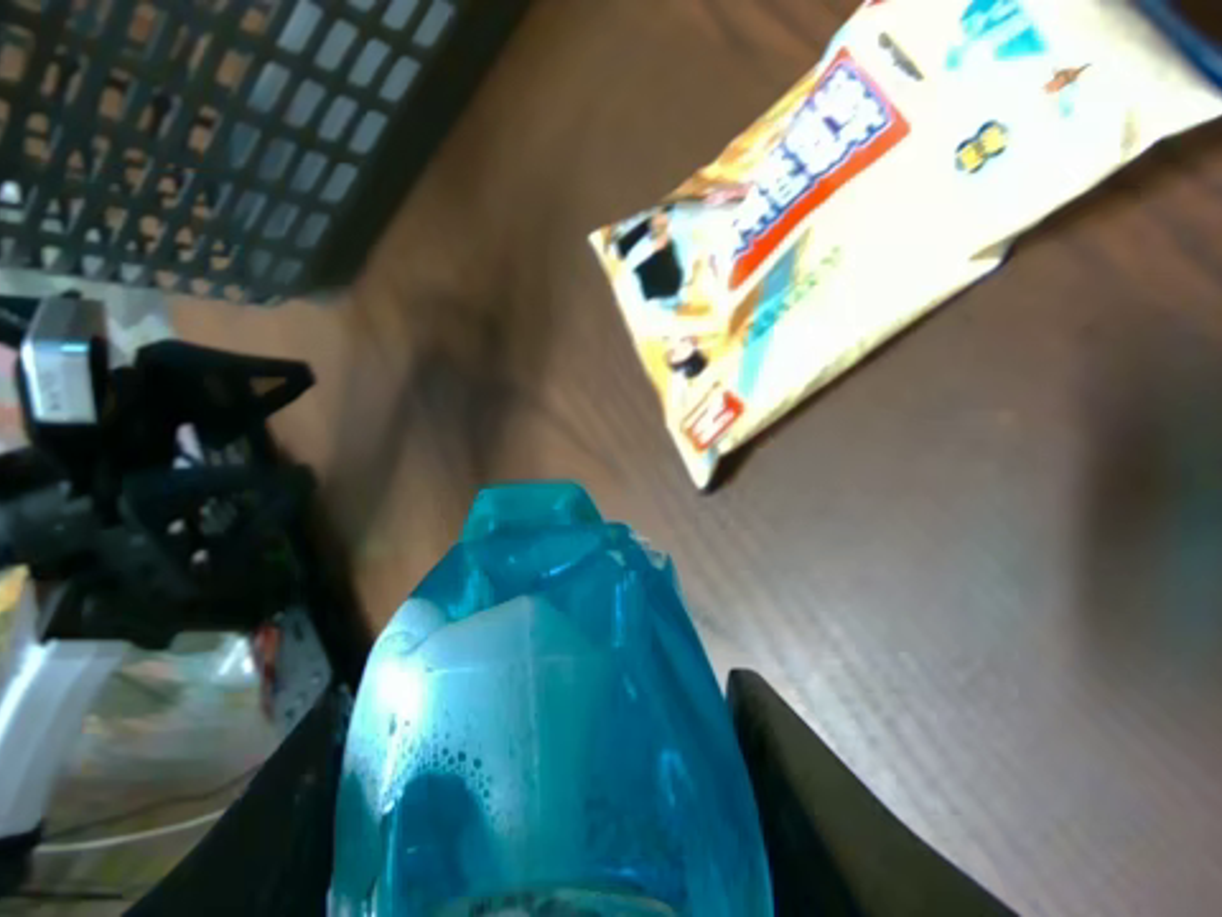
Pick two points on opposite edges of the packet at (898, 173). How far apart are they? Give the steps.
Real span: about 9.3 cm
Endpoints: (820, 63), (975, 282)
Span in the image = sqrt((975 - 820)^2 + (282 - 63)^2) = 268 px
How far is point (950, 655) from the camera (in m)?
0.278
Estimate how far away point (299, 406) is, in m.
0.597
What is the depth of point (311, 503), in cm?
56.8
